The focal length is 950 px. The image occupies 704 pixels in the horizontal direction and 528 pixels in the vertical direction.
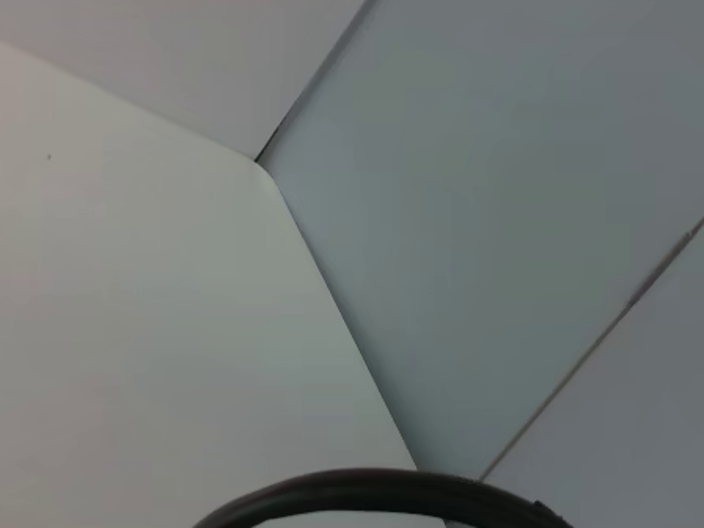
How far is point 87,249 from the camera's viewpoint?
0.526m

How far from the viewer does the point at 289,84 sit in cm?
77.3

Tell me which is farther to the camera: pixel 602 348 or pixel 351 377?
pixel 351 377

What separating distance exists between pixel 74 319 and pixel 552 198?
26.6 centimetres

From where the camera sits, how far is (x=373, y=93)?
71.4 cm

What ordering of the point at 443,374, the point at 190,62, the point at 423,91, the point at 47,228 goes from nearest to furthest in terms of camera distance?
the point at 47,228 < the point at 443,374 < the point at 423,91 < the point at 190,62

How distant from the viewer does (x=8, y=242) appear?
48.7 centimetres

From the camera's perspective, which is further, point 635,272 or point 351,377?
point 351,377

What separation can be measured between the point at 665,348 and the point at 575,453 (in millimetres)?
72

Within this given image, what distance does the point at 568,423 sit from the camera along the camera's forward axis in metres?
0.490

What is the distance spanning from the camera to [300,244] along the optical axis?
2.354ft

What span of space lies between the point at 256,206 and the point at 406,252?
0.149 m

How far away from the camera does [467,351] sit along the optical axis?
1.838 feet

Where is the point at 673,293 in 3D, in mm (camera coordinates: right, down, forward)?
(159, 14, 463)

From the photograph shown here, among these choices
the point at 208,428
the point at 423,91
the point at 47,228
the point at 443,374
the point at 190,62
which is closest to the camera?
the point at 208,428

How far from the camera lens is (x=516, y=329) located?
1.757ft

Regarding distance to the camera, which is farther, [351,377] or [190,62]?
[190,62]

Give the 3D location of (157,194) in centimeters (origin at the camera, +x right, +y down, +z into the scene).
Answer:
(-12.8, -4.6, 63.9)

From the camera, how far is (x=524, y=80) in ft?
1.932

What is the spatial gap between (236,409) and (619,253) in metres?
0.214

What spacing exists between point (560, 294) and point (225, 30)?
356 millimetres

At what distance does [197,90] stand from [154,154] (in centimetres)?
8.9

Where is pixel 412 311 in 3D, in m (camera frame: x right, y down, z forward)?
(0.039, 0.031, 0.607)
